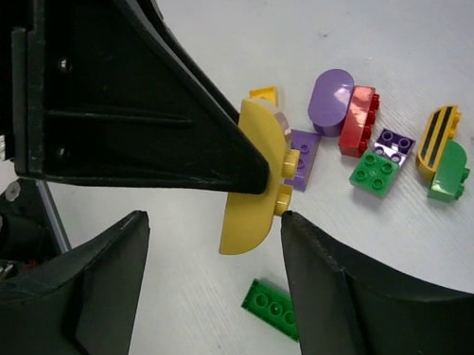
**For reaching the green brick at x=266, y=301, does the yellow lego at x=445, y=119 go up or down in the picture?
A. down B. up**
A

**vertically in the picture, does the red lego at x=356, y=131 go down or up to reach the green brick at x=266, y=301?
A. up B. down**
B

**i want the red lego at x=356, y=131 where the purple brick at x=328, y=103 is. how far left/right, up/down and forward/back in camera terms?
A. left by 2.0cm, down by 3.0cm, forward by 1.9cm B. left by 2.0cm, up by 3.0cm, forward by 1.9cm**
B

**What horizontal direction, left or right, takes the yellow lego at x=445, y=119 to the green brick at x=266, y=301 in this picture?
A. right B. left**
B

